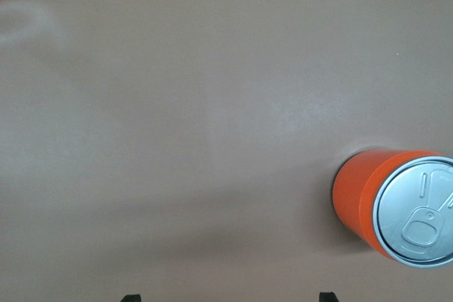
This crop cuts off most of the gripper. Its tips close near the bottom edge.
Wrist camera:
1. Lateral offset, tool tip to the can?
That's 25.2 cm to the right.
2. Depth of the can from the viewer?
Around 43.3 cm.
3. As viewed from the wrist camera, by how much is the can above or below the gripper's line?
Moving 0.5 cm up aligns it.
